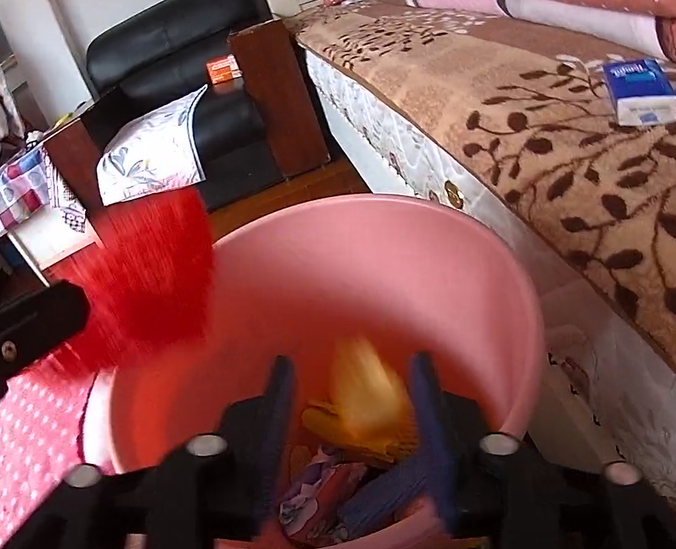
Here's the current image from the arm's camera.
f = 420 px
1. Can you see whether the point at column 123, row 34 or the point at column 312, row 21 is farther from the camera?
the point at column 123, row 34
2. For this image, determine the depth of the point at column 276, row 350. No need to be exact. Say it as you would aloud.
thirty-two centimetres
3. How far off is the point at column 187, row 109 from whoever took this picture? No need to be exact. Say it as you would aloud.
one hundred twenty-seven centimetres
4. Which of the two, the point at column 505, row 431 or the point at column 631, row 97, is further from the camera?
the point at column 631, row 97
